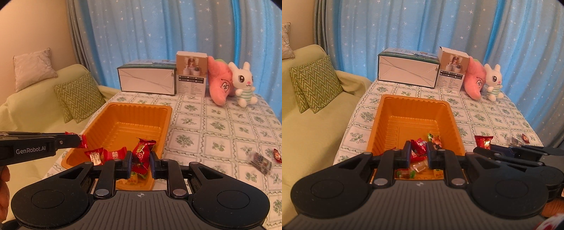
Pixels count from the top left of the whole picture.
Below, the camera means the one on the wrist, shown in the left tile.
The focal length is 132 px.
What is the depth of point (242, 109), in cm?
43.3
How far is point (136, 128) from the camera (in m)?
0.422
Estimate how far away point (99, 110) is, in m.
0.535
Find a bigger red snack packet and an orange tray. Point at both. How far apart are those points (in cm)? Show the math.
Bigger red snack packet: at (141, 152), depth ≈ 13.8 cm
Orange tray: at (115, 113), depth ≈ 44.5 cm
Offset across the image ≈ 10.8 cm
Depth offset = 44.5 − 13.8 = 30.7 cm
Straight-line distance = √(offset across the image² + depth offset²) = √(10.8² + 30.7²) = 32.5 cm
